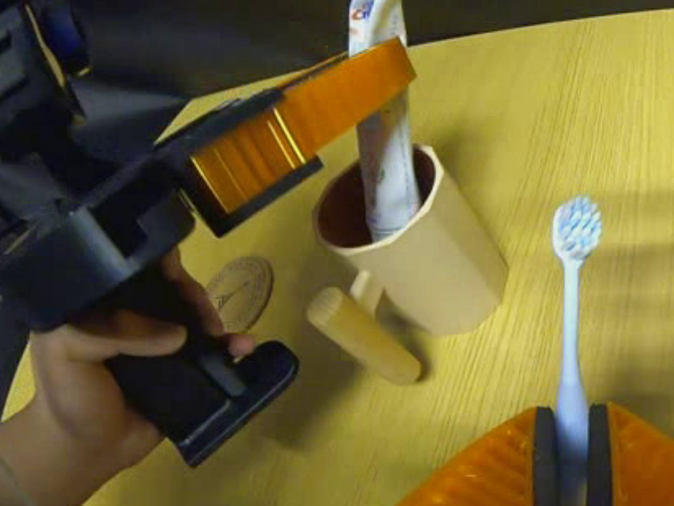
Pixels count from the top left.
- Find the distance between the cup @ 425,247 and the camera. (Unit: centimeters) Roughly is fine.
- approximately 26 cm
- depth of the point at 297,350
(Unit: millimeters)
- approximately 380 mm
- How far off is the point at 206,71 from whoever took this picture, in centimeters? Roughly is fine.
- approximately 73 cm
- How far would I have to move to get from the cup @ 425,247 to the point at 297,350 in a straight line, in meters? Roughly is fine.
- approximately 0.17 m
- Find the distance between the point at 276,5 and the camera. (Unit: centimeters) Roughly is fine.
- approximately 55 cm
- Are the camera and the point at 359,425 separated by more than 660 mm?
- no
